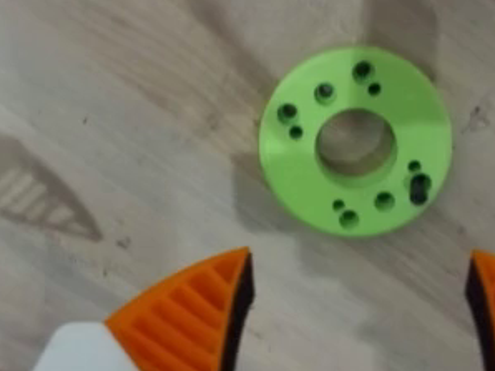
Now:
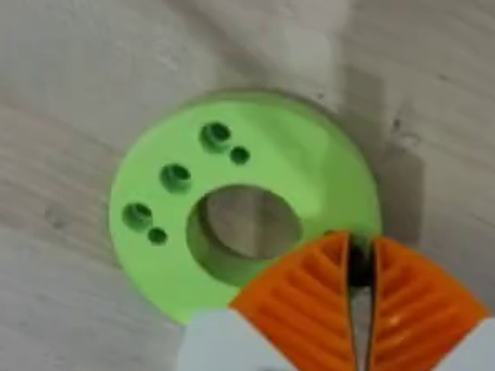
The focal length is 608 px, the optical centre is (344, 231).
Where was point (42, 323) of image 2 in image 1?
[171, 201]
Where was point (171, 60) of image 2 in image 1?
[340, 29]
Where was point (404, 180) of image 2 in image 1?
[470, 150]
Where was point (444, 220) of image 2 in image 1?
[488, 185]
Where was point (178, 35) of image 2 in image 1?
[351, 13]
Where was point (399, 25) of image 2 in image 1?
out of view
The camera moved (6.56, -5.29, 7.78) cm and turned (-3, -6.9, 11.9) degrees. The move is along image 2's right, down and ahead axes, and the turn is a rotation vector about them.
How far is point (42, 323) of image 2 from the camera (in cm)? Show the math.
In image 1: (171, 201)
Lens distortion: small
With the camera's turn undone = (171, 201) rotated by (3, 6.9, -11.9) degrees = (241, 198)
Parallax in x = 241 - 42 = 199 px
Pixels from centre = 241 - 344 = -103 px
Depth = (focal length · move right - pixels from centre · move ahead) / parallax = (608 · 6.56 - (-103) · 7.78) / 199 = (3988.48 - (-801.34)) / 199 = 4789.82 / 199 = 24.1 cm
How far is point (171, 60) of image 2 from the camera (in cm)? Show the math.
In image 1: (340, 29)
Lens distortion: small
With the camera's turn undone = (340, 29) rotated by (3, 6.9, -11.9) degrees = (368, -10)
Parallax in x = 368 - 171 = 197 px
Pixels from centre = 368 - 344 = 24 px
Depth = (focal length · move right - pixels from centre · move ahead) / parallax = (608 · 6.56 - 24 · 7.78) / 197 = (3988.48 - 186.72) / 197 = 3801.76 / 197 = 19.3 cm
